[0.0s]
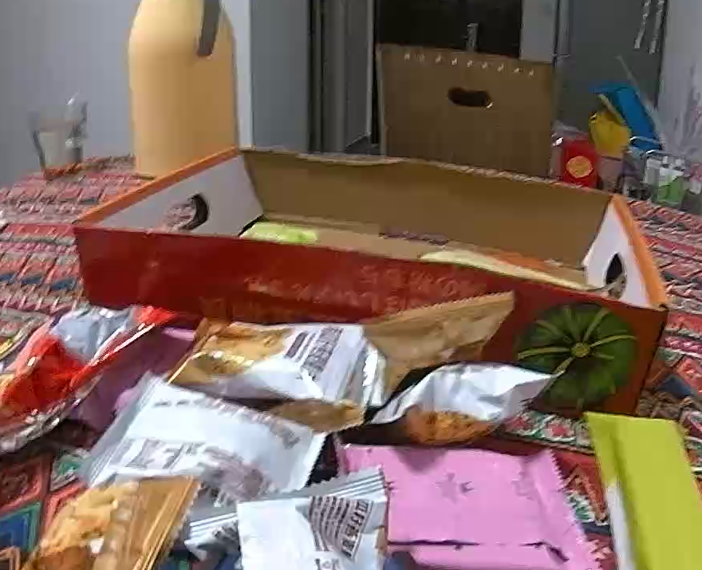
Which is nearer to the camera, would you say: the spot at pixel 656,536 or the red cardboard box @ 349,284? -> spot at pixel 656,536
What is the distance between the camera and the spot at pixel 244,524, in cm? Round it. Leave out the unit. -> 13
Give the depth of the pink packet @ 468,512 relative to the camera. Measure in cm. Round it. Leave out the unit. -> 19
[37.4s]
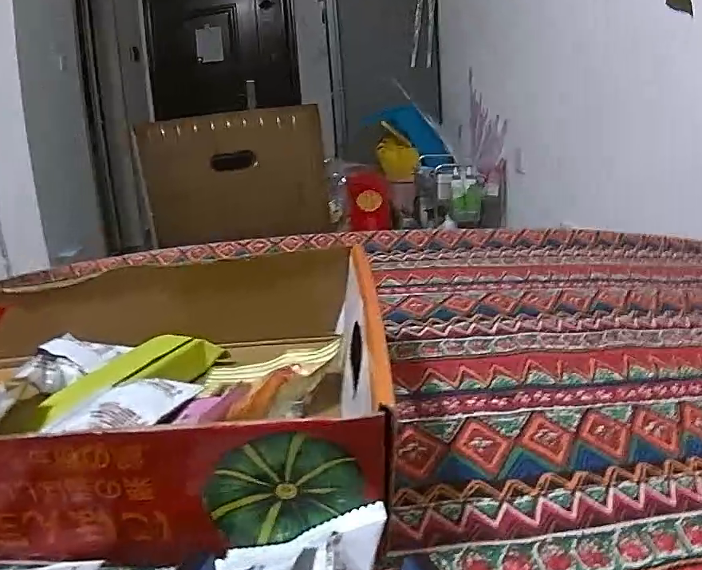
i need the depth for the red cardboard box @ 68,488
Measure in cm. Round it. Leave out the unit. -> 20
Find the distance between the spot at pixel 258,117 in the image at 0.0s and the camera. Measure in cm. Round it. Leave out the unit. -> 301
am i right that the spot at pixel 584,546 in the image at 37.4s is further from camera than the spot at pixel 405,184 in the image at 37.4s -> No.
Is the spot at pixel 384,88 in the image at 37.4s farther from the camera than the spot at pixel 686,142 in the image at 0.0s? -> Yes.
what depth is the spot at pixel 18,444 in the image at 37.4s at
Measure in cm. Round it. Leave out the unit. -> 19
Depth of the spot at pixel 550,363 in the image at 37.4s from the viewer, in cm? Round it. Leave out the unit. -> 38
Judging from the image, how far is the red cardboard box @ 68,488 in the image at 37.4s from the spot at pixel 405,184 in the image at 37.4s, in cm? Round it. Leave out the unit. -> 208
